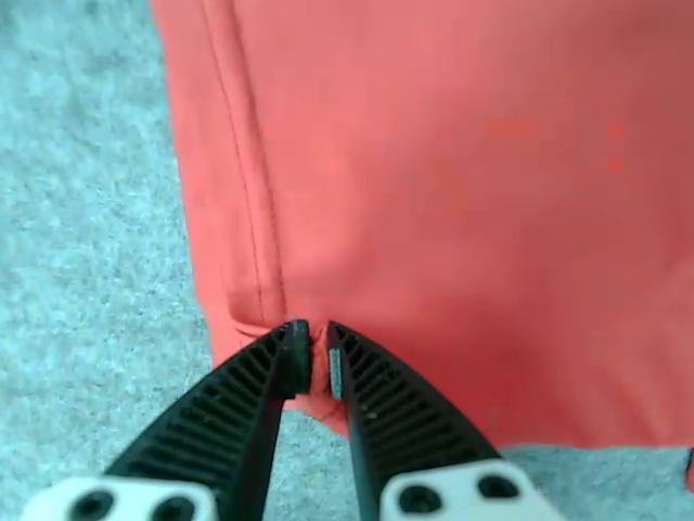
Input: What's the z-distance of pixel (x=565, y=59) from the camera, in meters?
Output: 0.139 meters
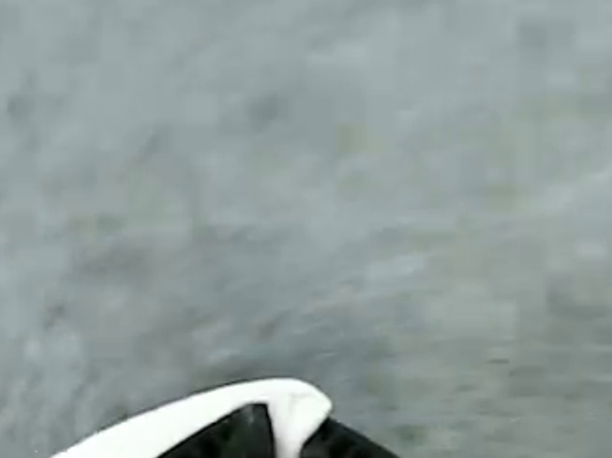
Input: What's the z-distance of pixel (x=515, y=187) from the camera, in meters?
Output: 0.145 meters
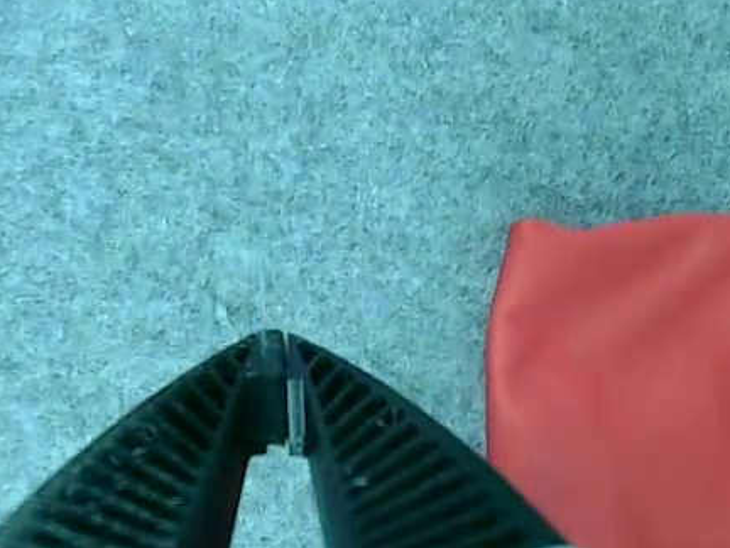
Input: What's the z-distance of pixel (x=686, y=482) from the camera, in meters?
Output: 0.265 meters
